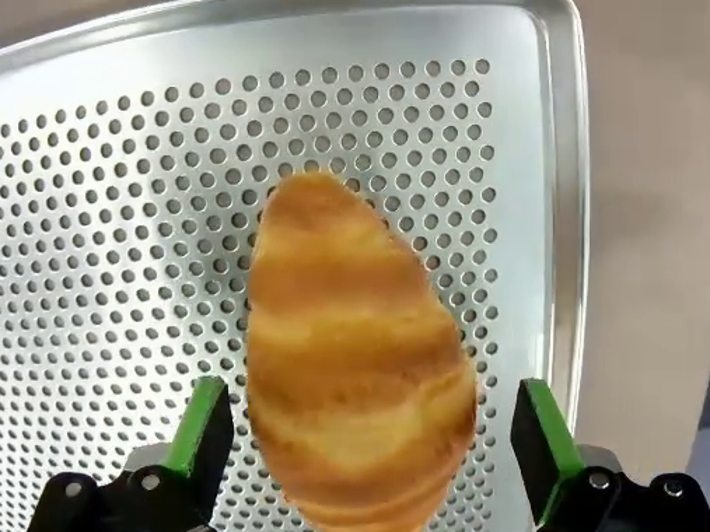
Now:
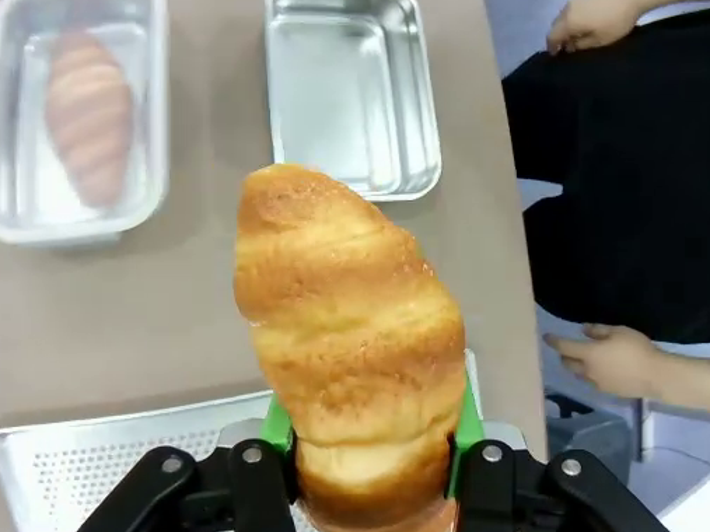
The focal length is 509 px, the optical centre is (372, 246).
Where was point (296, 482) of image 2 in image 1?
on the gripper
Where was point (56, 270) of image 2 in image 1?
out of view
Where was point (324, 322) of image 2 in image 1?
moved
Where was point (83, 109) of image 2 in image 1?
out of view
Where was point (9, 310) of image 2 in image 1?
out of view
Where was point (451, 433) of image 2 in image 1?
on the gripper
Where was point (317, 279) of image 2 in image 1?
moved
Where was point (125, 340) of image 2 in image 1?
out of view
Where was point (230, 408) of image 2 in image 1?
out of view
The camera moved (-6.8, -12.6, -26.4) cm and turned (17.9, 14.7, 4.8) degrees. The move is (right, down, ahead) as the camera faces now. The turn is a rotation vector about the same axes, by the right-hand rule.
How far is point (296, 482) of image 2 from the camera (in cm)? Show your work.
In image 1: it moves with the camera, so can't triangulate
Estimated depth: about 10.8 cm
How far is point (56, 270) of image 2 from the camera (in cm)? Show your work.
In image 1: out of view, so can't triangulate
Estimated depth: about 32.6 cm
